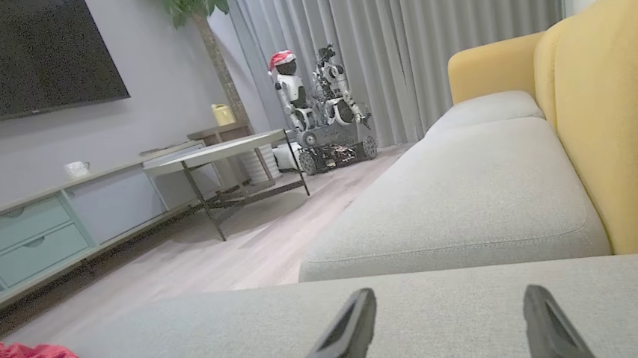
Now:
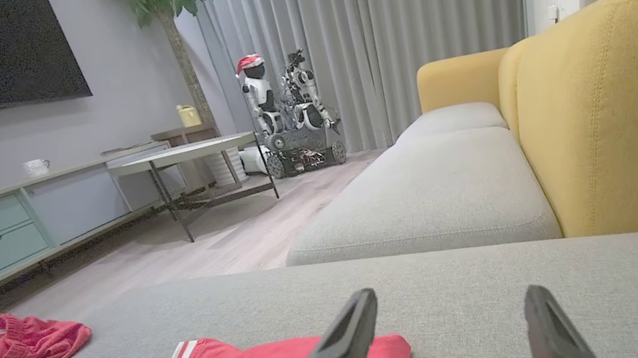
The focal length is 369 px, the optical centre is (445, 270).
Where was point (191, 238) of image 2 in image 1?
[223, 237]
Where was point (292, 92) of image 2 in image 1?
[323, 87]
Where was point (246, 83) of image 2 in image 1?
[278, 80]
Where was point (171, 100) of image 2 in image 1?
[206, 99]
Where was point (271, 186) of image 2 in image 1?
[302, 183]
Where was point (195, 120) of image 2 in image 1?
[229, 119]
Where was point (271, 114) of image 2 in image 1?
[303, 111]
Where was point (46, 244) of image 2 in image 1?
[87, 243]
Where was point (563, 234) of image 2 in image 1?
[612, 246]
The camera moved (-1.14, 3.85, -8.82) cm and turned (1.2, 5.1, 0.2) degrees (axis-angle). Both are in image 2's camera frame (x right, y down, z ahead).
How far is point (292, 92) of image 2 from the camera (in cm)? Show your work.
In image 1: (323, 87)
Lens distortion: small
Without the rotation = (323, 87) rotated by (-1.2, -5.1, -0.2) degrees = (286, 91)
Disparity in x = 286 - 292 = -6 px, too small to triangulate
Depth: about 323.8 cm
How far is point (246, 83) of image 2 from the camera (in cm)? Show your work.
In image 1: (278, 80)
Lens distortion: small
Without the rotation = (278, 80) rotated by (-1.2, -5.1, -0.2) degrees = (238, 82)
Disparity in x = 238 - 246 = -8 px, too small to triangulate
Depth: about 328.6 cm
